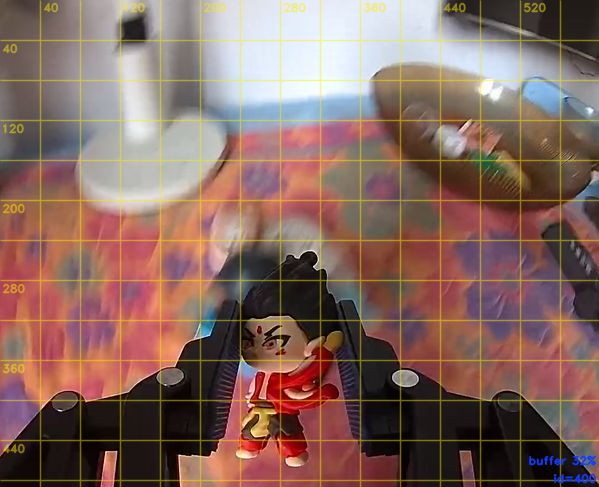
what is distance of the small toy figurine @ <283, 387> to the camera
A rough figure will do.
12 cm
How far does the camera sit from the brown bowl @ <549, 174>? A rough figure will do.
35 cm
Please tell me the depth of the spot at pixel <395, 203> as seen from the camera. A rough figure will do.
32 cm
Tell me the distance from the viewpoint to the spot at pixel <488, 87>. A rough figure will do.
41 cm
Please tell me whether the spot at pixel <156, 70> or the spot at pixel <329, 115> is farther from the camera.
The spot at pixel <329, 115>
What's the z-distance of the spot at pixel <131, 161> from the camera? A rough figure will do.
31 cm
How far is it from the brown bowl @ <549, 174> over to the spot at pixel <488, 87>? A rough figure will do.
15 cm
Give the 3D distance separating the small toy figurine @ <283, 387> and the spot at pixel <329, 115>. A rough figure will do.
37 cm
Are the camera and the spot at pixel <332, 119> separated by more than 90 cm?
No
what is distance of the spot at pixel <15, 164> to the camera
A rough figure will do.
32 cm
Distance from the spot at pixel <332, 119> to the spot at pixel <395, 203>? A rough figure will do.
15 cm
